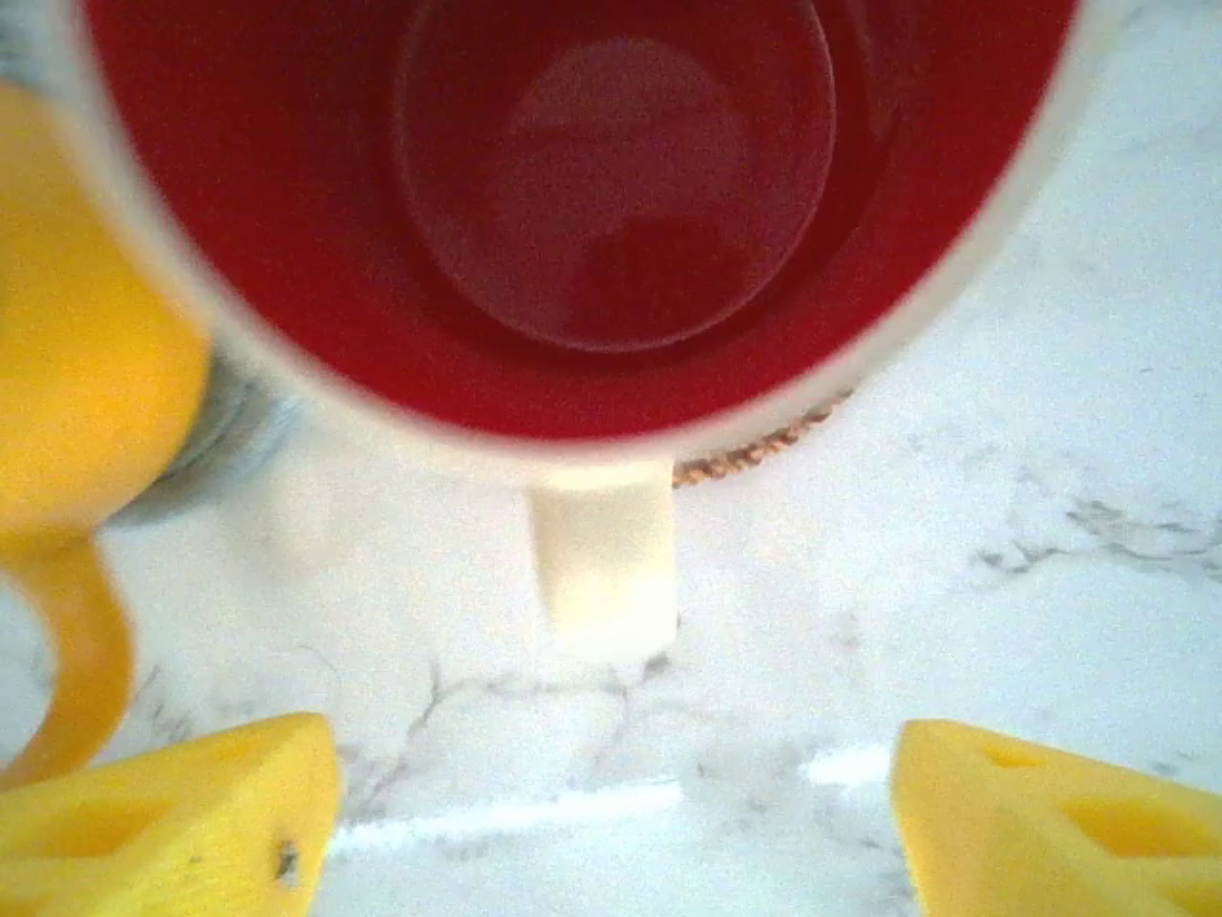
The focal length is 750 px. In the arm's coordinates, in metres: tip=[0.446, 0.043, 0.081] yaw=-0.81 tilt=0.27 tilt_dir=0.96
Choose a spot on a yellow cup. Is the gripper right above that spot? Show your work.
Yellow cup: at (104, 367)
Spot straight below the gripper: (633, 586)
Error right in the image ≈ -0.075 m
Error up in the image ≈ 0.046 m
Image right, in the arm's axes = (cos(yaw), sin(yaw)) = (cos(-0.81), sin(-0.81)) = (0.689, -0.724)
Image up, in the arm's axes = (-sin(yaw), cos(yaw)) = (0.724, 0.689)
Move = error right × image right + error up × image up = -0.075 × (0.689, -0.724) + 0.046 × (0.724, 0.689) = (-0.018, 0.086) m
Target = tip + move = (0.446, 0.043) + (-0.018, 0.086) = (0.428, 0.129) m
Distance to move = √((-0.018)² + 0.086²) = 0.088 m
Lined up (within 0.02 m)? 0.088 ≥ 0.02, so no
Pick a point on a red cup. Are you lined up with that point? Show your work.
Red cup: at (583, 239)
Spot straight below the gripper: (633, 586)
Error right in the image ≈ -0.009 m
Error up in the image ≈ 0.068 m
Image right, in the arm's axes = (cos(yaw), sin(yaw)) = (cos(-0.81), sin(-0.81)) = (0.689, -0.724)
Image up, in the arm's axes = (-sin(yaw), cos(yaw)) = (0.724, 0.689)
Move = error right × image right + error up × image up = -0.009 × (0.689, -0.724) + 0.068 × (0.724, 0.689) = (0.043, 0.053) m
Target = tip + move = (0.446, 0.043) + (0.043, 0.053) = (0.489, 0.096) m
Distance to move = √(0.043² + 0.053²) = 0.068 m
Lined up (within 0.02 m)? 0.068 ≥ 0.02, so no
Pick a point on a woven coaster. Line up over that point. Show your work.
Woven coaster: at (718, 467)
Spot straight below the gripper: (633, 586)
Error right in the image ≈ 0.017 m
Error up in the image ≈ 0.025 m
Image right, in the arm's axes = (cos(yaw), sin(yaw)) = (cos(-0.81), sin(-0.81)) = (0.689, -0.724)
Image up, in the arm's axes = (-sin(yaw), cos(yaw)) = (0.724, 0.689)
Move = error right × image right + error up × image up = 0.017 × (0.689, -0.724) + 0.025 × (0.724, 0.689) = (0.030, 0.005) m
Target = tip + move = (0.446, 0.043) + (0.030, 0.005) = (0.476, 0.048) m
Distance to move = √(0.030² + 0.005²) = 0.030 m
Lined up already (within 0.02 m)? 0.030 ≥ 0.02, so no
